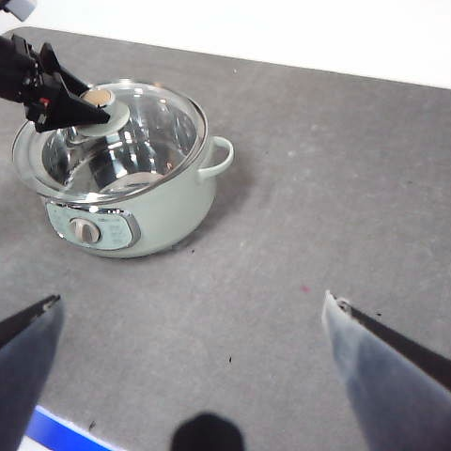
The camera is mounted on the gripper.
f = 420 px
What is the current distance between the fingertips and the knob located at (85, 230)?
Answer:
39.4 centimetres
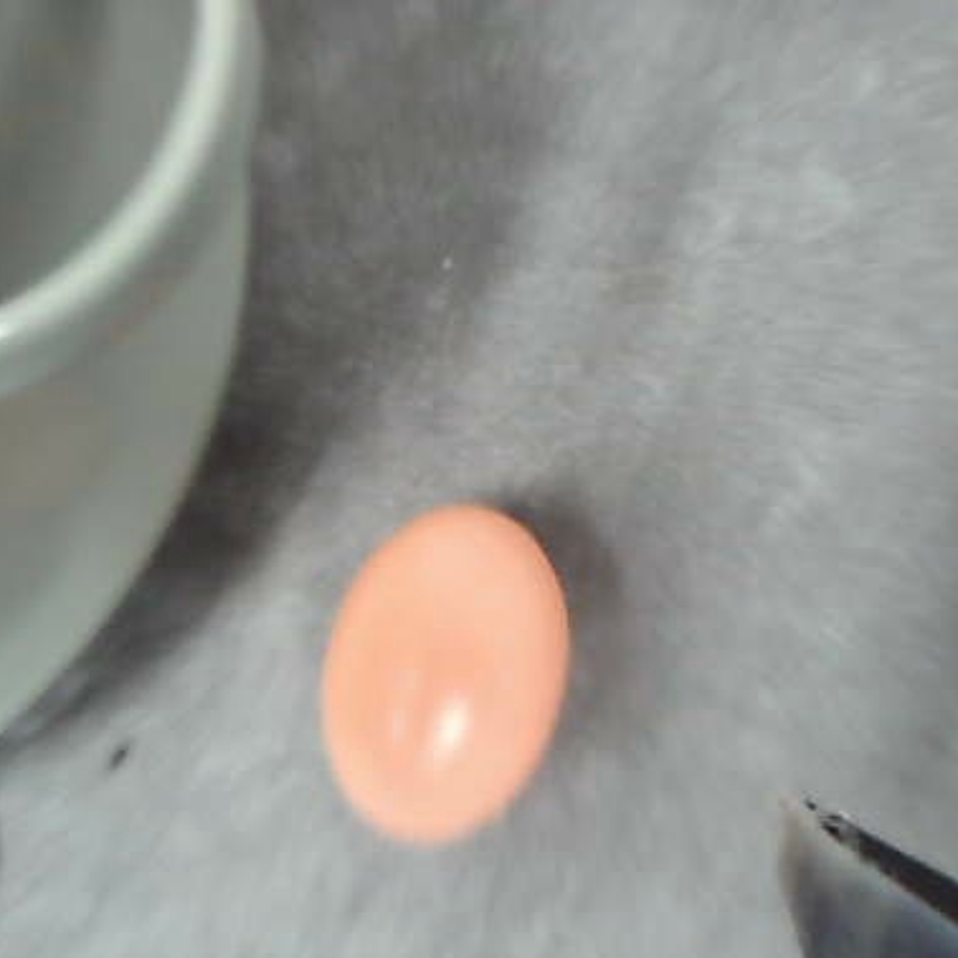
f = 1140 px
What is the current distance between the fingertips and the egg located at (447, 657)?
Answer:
6.1 centimetres
